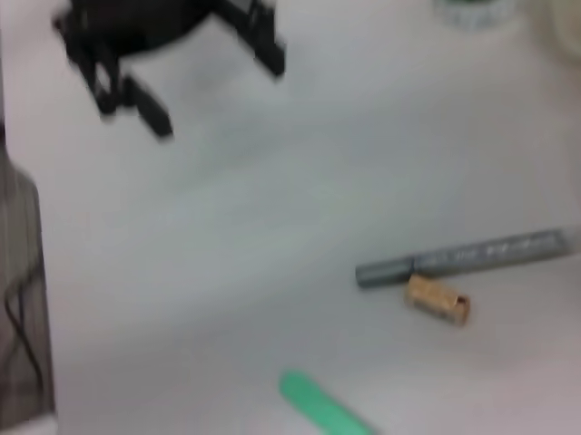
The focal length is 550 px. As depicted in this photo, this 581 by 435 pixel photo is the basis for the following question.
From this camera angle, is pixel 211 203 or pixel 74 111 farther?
pixel 74 111

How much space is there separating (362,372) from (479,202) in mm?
122

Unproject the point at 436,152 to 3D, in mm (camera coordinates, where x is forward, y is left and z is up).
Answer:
(350, -89, 42)

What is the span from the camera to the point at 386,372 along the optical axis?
0.292 m

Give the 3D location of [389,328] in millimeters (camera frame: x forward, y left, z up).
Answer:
(303, -51, -61)

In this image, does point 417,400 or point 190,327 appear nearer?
point 417,400

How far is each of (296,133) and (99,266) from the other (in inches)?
6.33

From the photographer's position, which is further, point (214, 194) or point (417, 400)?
point (214, 194)

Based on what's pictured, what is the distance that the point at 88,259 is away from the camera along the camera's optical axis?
0.373 meters

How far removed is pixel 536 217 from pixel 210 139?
0.224m

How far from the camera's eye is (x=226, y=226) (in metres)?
0.360

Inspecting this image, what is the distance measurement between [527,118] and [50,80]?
382 mm

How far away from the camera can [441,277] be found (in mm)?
309

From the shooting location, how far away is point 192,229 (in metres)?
0.365

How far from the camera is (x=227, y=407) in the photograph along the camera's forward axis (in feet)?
0.992

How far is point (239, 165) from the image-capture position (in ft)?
1.254

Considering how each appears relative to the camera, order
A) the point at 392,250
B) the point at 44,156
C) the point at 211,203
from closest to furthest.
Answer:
the point at 392,250 < the point at 211,203 < the point at 44,156

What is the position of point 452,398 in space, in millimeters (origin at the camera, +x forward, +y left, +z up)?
(279, -79, -91)

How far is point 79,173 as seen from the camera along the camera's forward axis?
16.27 inches

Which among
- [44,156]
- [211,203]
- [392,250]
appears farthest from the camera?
[44,156]

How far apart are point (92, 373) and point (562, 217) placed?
287mm

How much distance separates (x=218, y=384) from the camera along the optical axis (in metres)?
0.309

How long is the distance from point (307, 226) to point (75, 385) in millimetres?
168
